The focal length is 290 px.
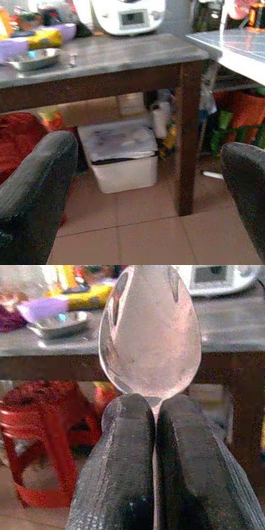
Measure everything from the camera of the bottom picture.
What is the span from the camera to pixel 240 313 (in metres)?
0.631

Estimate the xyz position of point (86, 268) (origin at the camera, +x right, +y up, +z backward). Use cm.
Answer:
(-16.4, 46.5, -104.8)

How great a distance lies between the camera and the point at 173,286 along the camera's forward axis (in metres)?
0.121

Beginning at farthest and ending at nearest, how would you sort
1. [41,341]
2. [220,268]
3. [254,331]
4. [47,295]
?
[47,295], [220,268], [41,341], [254,331]

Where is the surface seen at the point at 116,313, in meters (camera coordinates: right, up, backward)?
(-0.007, 0.036, -0.124)

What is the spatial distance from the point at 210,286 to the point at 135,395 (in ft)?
2.587

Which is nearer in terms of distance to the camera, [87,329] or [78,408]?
[87,329]

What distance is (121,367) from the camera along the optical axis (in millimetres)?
122

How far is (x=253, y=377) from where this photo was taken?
51.5 centimetres

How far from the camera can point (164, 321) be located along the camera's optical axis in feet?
0.392

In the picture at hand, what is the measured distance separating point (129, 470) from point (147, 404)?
31 millimetres

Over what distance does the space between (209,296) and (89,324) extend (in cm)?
35.0

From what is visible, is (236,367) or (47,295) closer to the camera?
(236,367)

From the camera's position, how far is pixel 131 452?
6.5cm

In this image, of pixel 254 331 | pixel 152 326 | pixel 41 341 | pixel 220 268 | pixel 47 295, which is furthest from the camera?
pixel 47 295

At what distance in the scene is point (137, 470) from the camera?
0.061 meters

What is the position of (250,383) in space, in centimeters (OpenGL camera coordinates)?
(21.3, 2.5, -52.2)

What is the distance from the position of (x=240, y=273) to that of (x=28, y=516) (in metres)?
1.110

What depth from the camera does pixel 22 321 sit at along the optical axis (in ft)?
2.743

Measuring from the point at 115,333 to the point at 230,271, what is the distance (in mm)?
773

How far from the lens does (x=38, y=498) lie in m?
1.060

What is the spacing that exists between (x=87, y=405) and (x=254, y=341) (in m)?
0.725

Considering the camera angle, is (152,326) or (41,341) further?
(41,341)
